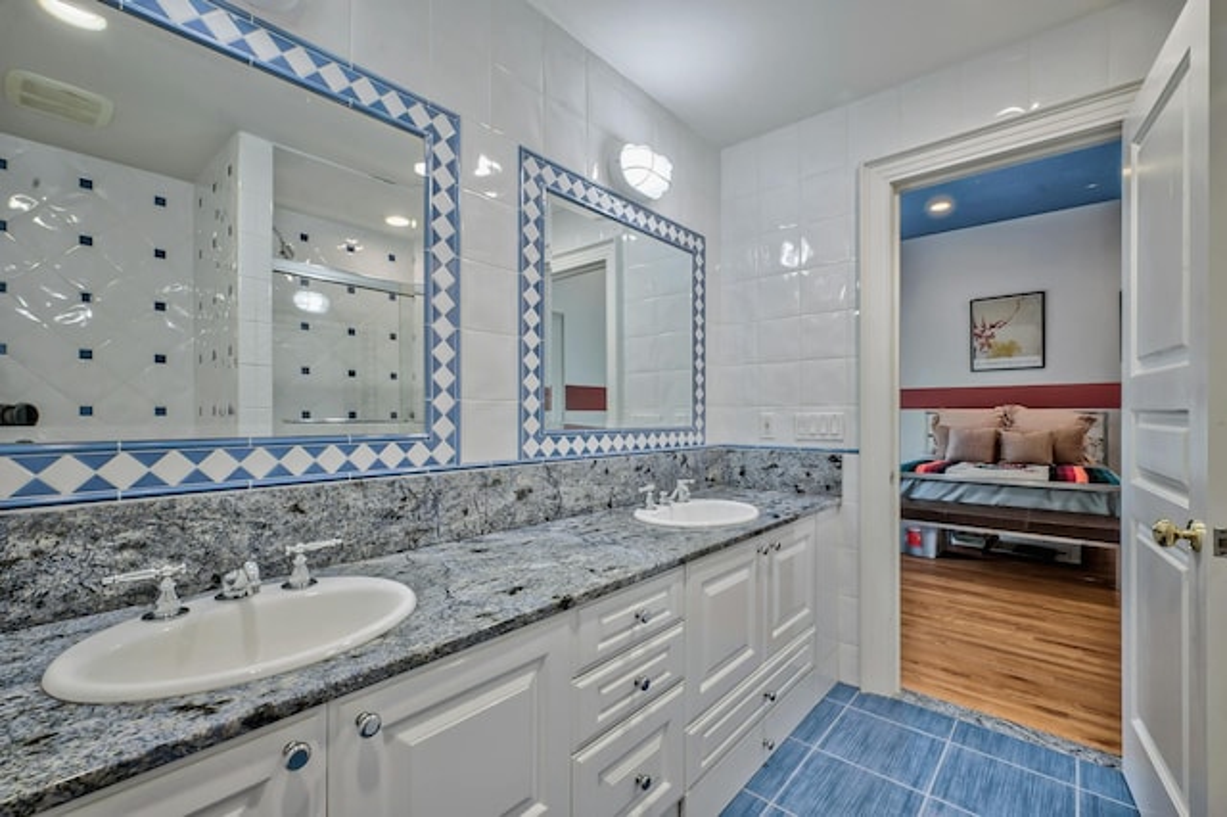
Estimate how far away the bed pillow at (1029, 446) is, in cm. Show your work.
Edges: (1000, 445), (1053, 448)
Real size ≈ 39.4 cm
Size in the image = √((1053 − 1000)² + (448 − 445)²) = 53 px
Focal length ≈ 540 px
Distance = focal length × real size ÷ size in the image = 540 × 39.4 ÷ 53 = 401.4 cm
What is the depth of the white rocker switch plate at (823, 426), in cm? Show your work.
Edges: (795, 425), (844, 425)
Real size ≈ 20.1 cm
Size in the image = 844 − 795 = 49 px
Distance = focal length × real size ÷ size in the image = 540 × 20.1 ÷ 49 = 221.5 cm
